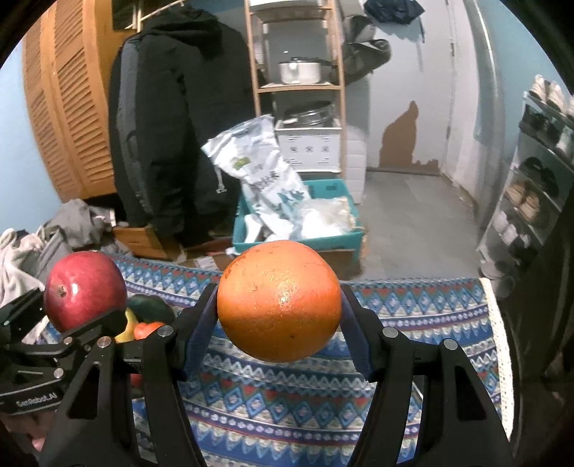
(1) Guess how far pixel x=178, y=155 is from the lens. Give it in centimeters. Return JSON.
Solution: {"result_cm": 55.9}
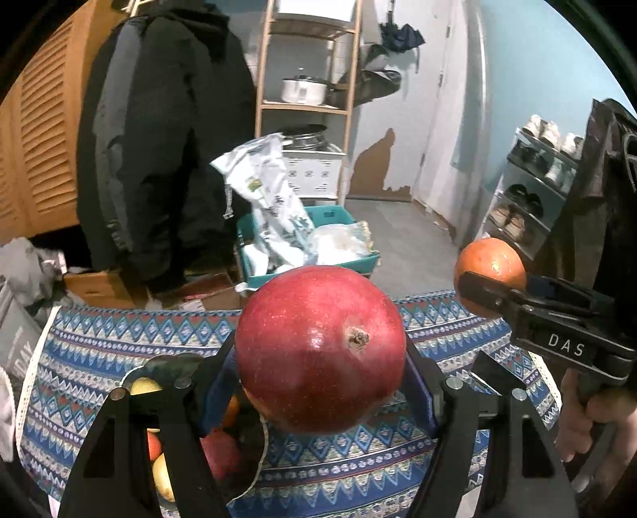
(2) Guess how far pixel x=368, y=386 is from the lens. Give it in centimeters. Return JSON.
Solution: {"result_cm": 7.1}
